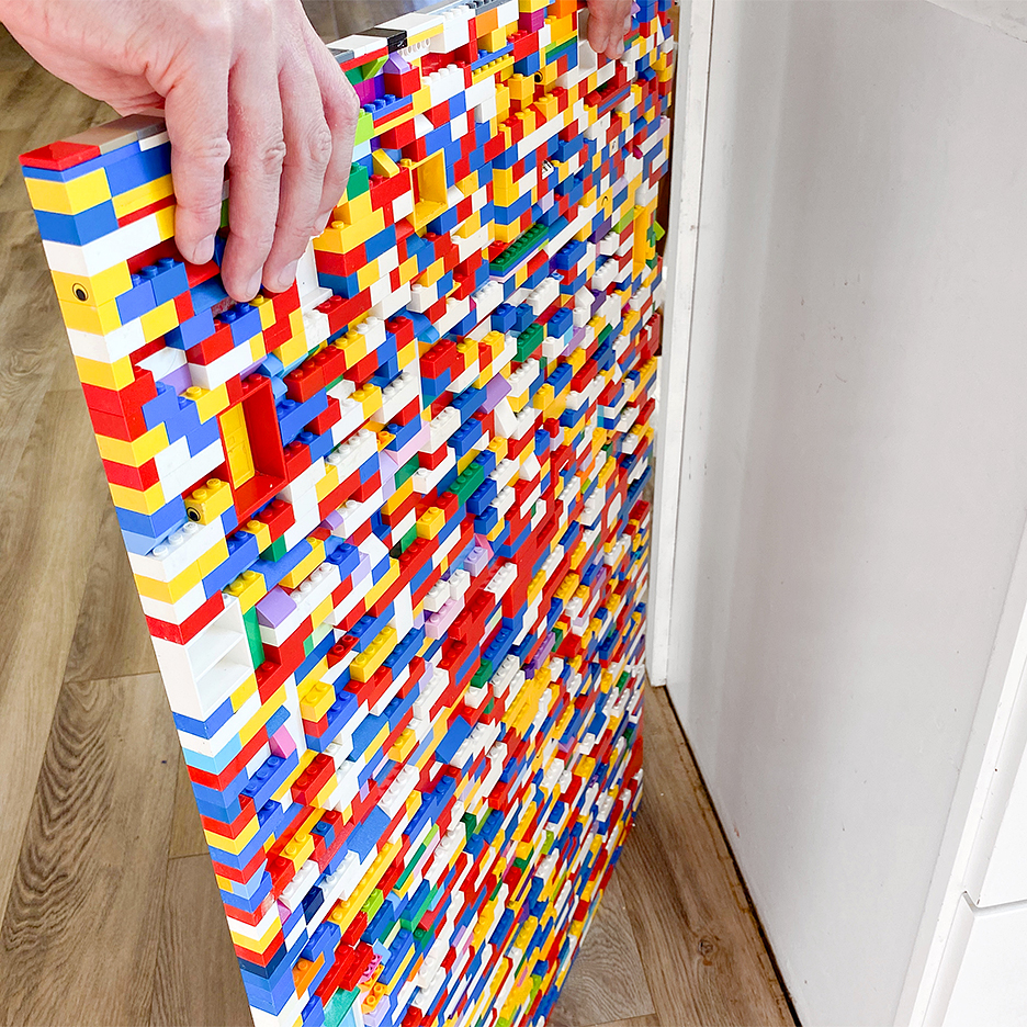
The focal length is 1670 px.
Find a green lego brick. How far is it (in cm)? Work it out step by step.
Location: (254, 636)
Endpoints: (249, 609), (258, 666)
Size in the image = √((258 − 249)² + (666 − 609)²) = 58 px
Physical size ≈ 2.0 cm
Depth = focal length × physical size / size in the image = 1670 × 2.0 / 58 = 57.6 cm
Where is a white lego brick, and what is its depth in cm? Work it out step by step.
Location: (222, 368)
Endpoints: (192, 382), (251, 353)
Size in the image = √((251 − 192)² + (382 − 353)²) = 66 px
Physical size ≈ 2.0 cm
Depth = focal length × physical size / size in the image = 1670 × 2.0 / 66 = 50.6 cm
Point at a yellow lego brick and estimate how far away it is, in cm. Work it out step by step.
Location: (363, 887)
Endpoints: (337, 923), (397, 842)
Size in the image = √((397 − 337)² + (923 − 842)²) = 101 px
Physical size ≈ 4.1 cm
Depth = focal length × physical size / size in the image = 1670 × 4.1 / 101 = 67.8 cm
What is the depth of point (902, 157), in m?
0.735
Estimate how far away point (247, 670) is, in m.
0.559
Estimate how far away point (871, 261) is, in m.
0.780
